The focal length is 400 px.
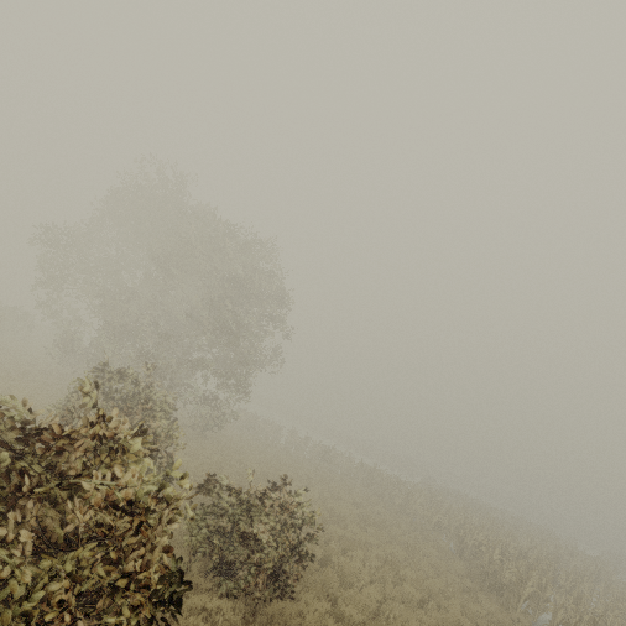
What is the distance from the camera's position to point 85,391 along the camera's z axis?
5512 mm

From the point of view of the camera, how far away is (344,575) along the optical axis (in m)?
10.8

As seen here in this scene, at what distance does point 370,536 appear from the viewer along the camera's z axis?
15612mm

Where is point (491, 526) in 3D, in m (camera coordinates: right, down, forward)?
(11.76, 14.08, 24.18)

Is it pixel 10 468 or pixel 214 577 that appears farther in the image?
pixel 214 577

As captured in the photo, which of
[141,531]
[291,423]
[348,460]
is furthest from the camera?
[291,423]

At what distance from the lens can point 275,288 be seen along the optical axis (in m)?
23.7

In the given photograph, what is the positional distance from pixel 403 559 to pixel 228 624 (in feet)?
31.5

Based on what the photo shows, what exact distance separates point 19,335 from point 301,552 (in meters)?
34.0

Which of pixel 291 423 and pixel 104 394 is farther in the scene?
pixel 291 423

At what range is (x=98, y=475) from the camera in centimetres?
395

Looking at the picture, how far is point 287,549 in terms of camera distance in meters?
9.21

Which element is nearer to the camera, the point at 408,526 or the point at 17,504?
the point at 17,504

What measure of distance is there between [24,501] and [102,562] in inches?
44.9

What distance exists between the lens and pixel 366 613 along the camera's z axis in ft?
28.5

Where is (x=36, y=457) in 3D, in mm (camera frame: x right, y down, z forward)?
(-3119, 1662, 4575)

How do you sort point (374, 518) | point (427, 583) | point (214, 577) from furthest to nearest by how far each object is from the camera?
1. point (374, 518)
2. point (427, 583)
3. point (214, 577)

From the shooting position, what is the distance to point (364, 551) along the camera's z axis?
12.6m

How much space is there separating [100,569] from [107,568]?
0.20 feet

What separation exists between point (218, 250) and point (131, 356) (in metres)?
7.21

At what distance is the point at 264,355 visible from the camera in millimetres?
24032

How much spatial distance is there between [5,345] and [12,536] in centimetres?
2872
